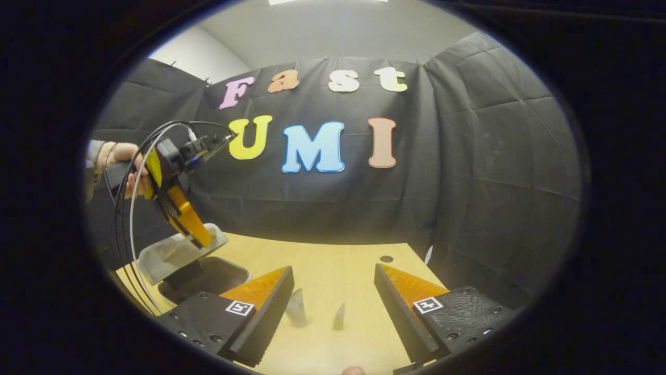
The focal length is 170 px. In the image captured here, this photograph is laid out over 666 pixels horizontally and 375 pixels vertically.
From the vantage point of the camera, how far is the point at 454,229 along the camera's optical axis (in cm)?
64.9

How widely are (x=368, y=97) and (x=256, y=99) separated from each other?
733 mm

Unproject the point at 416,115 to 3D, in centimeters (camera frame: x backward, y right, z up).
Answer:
(-78.8, 47.9, 49.7)

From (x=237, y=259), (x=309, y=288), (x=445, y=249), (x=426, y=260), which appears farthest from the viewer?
(x=426, y=260)

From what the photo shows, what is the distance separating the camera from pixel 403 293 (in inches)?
3.40

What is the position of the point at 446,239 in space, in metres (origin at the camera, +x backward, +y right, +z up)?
(-0.691, 0.587, -0.283)

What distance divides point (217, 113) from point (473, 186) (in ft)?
5.543

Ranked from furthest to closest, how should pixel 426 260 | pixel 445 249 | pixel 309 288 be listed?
pixel 426 260 > pixel 445 249 > pixel 309 288

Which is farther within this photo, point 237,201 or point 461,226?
point 237,201

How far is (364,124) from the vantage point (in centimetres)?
82.7

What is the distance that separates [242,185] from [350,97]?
2.865ft

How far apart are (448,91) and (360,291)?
46.01 inches

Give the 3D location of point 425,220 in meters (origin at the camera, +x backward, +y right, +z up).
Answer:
(-0.831, 0.520, -0.181)

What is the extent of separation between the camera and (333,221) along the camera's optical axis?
34.62 inches

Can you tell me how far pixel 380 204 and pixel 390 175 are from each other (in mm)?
179

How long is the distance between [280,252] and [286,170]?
0.493m

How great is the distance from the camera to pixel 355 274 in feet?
1.668

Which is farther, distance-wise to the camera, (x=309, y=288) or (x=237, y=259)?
(x=237, y=259)

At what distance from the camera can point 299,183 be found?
2.886 feet

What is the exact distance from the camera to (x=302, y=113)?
0.861 meters

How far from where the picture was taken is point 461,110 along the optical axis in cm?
56.9

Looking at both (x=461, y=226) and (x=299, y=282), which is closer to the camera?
(x=299, y=282)

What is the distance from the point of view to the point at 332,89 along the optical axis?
83.4 cm
